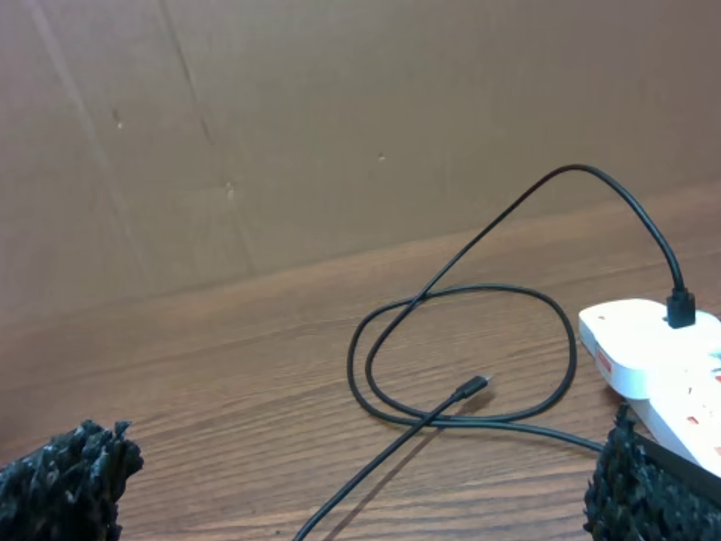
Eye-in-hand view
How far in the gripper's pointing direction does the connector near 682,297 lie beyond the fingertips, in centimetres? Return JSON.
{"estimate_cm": 17.9}
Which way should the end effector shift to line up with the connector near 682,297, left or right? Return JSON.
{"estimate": "right"}
